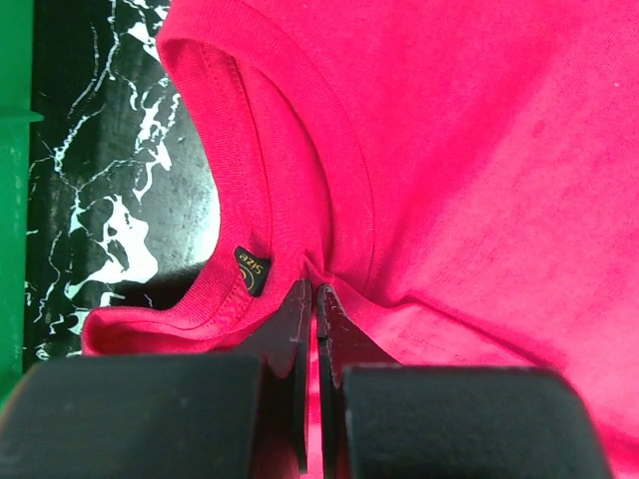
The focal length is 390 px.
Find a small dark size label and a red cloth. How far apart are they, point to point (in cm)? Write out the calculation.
Small dark size label: pixel (254, 268), depth ≈ 15.9 cm
Red cloth: pixel (429, 157), depth ≈ 14.9 cm
Offset in the image plane ≈ 8.1 cm
Depth offset = 15.9 − 14.9 = 1.0 cm
Total distance = √(offset in the image plane² + depth offset²) = √(8.1² + 1.0²) = 8.2 cm
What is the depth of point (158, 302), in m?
0.175
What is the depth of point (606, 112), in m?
0.137
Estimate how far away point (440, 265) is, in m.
0.161
